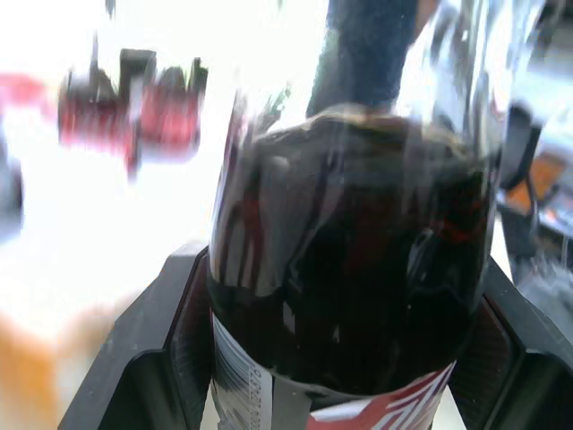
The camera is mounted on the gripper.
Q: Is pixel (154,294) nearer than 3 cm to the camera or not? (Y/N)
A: N.
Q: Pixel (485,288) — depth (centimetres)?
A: 6.8 cm.
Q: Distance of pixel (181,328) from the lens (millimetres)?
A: 62 mm.
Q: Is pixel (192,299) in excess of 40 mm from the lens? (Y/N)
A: Y.
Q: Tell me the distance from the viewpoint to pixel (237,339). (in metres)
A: 0.061 m.
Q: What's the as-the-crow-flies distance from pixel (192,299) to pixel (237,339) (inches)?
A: 0.5 in.
